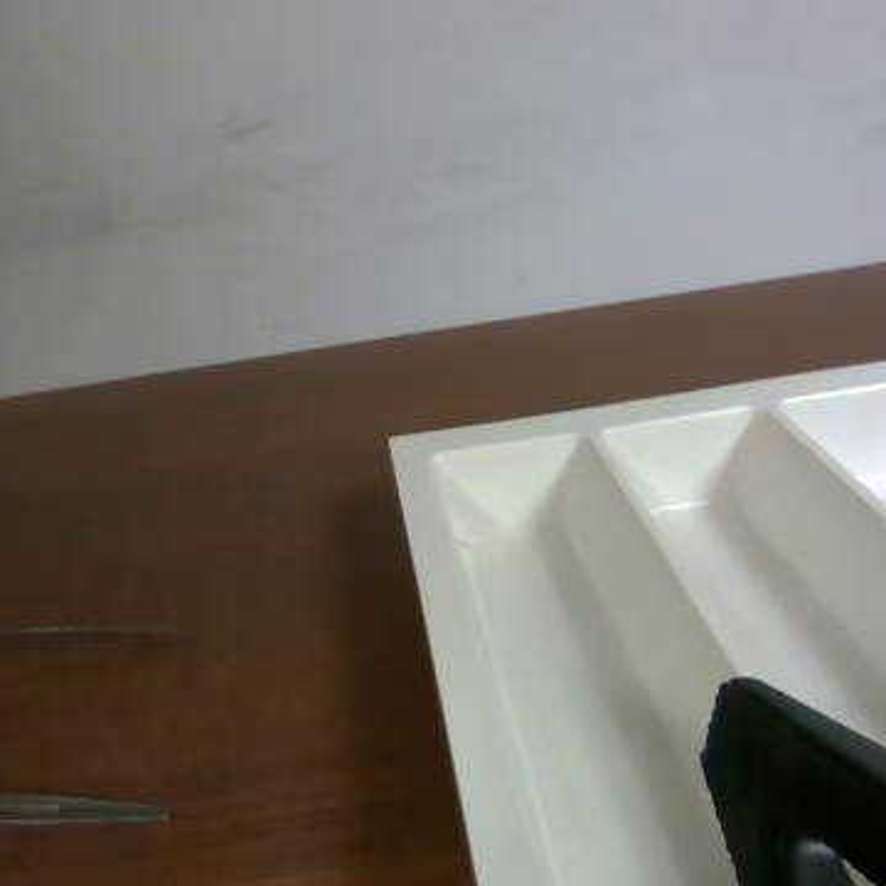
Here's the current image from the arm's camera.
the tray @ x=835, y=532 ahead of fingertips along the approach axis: 21 centimetres
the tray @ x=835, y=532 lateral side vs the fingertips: right
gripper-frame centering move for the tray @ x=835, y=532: right: 21 centimetres, then down: 11 centimetres
